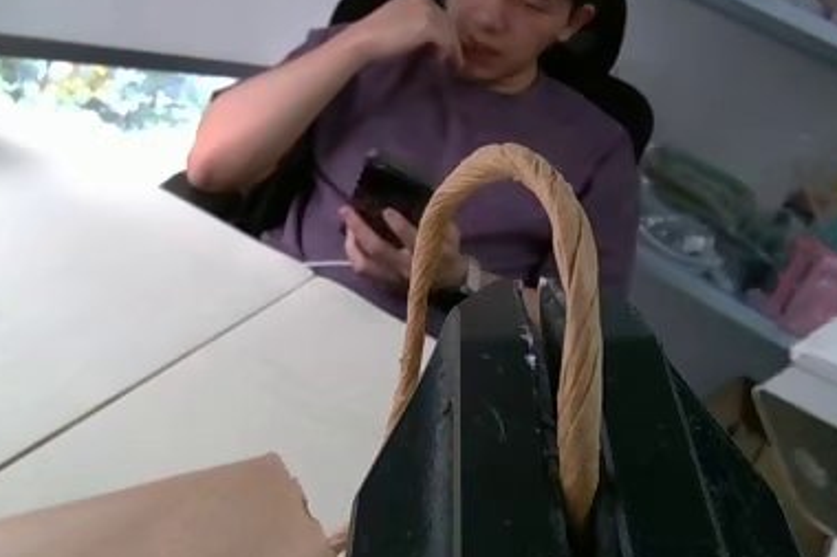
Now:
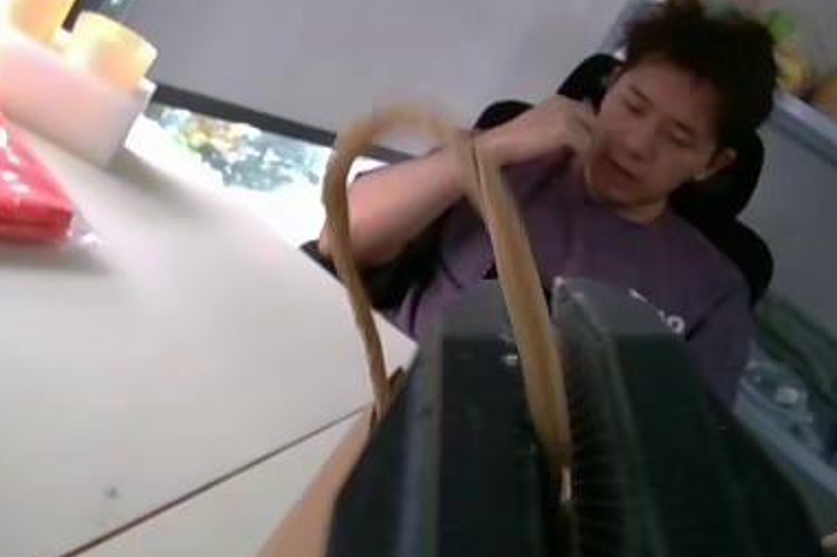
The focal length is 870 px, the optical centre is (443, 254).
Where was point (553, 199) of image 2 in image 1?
[422, 87]
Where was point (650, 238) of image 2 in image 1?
[526, 109]
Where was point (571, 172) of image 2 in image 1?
[437, 61]
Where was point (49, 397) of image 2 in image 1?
out of view
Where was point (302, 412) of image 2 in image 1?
[153, 347]
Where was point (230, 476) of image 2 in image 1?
[67, 428]
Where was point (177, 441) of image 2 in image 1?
out of view
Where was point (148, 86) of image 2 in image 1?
out of view
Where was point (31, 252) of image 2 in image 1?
out of view
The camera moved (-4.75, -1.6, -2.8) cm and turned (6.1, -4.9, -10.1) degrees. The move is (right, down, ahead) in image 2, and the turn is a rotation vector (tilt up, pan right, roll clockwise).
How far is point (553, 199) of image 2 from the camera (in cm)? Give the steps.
In image 1: (422, 87)
Lens distortion: small
With the camera's turn undone = (422, 87) rotated by (-6.1, 4.9, 10.1) degrees = (517, 186)
Disparity in x = 517 − 553 = -36 px
Pixels from centre = 517 − 443 = 74 px
Depth = (focal length × move right − pixels from centre × move ahead) / disparity = (870 × (-4.75) − 74 × (-2.8)) / (-36) = (-4132.5 − (-207.2)) / (-36) = -3925.3 / (-36) = 109.0 cm
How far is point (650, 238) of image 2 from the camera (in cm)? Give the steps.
In image 1: (526, 109)
Lens distortion: small
With the camera's turn undone = (526, 109) rotated by (-6.1, 4.9, 10.1) degrees = (616, 225)
Disparity in x = 616 − 650 = -34 px
Pixels from centre = 616 − 443 = 173 px
Depth = (focal length × move right − pixels from centre × move ahead) / disparity = (870 × (-4.75) − 173 × (-2.8)) / (-34) = (-4132.5 − (-484.4)) / (-34) = -3648.1 / (-34) = 107.3 cm
